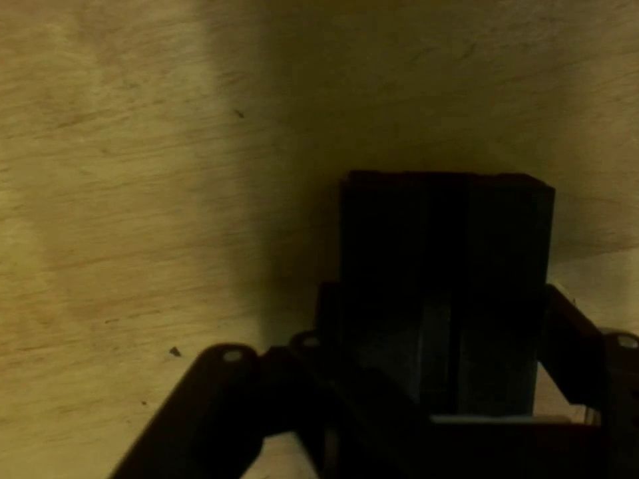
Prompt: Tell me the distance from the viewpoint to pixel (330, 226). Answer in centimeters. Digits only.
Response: 17.7

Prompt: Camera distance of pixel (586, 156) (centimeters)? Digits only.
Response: 16.8

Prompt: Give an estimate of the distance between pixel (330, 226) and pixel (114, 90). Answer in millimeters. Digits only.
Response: 83

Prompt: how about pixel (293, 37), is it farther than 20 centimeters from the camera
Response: no

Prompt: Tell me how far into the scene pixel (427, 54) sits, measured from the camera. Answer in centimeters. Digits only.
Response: 15.7

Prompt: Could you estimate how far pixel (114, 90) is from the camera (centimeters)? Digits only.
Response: 16.1

